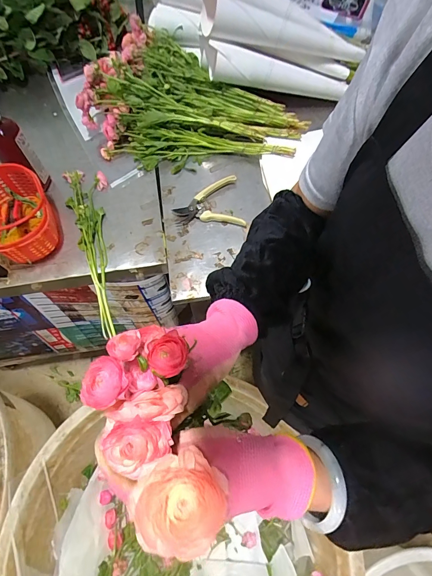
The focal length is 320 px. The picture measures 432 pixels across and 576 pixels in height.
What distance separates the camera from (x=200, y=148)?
81.2 cm

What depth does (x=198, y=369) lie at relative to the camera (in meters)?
0.249

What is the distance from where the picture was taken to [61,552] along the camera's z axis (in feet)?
2.568

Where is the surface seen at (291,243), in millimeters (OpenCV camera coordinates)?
(84, -49, 360)

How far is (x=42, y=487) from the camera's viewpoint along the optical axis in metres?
0.748

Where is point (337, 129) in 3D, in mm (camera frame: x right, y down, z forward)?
(110, -144, 293)

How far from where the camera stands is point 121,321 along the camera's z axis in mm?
1040

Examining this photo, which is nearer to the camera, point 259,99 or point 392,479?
point 392,479

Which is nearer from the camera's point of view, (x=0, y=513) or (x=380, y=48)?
(x=380, y=48)

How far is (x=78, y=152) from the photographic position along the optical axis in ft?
2.840

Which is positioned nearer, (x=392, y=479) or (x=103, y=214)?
(x=392, y=479)

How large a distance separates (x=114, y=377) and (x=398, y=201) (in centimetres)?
22.7

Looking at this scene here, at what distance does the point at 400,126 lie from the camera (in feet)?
0.741

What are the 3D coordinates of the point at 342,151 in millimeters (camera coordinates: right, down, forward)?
(114, -122, 292)

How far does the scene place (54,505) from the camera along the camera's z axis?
78.2 centimetres

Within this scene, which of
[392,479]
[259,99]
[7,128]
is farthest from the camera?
[259,99]

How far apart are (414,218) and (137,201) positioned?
0.657m

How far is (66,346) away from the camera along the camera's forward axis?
1.194 meters

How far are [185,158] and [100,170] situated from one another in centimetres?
21.5

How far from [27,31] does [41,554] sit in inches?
56.56

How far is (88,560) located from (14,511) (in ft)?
0.842

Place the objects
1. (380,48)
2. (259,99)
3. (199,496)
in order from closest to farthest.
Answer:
1. (199,496)
2. (380,48)
3. (259,99)

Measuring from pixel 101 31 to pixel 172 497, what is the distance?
4.369ft
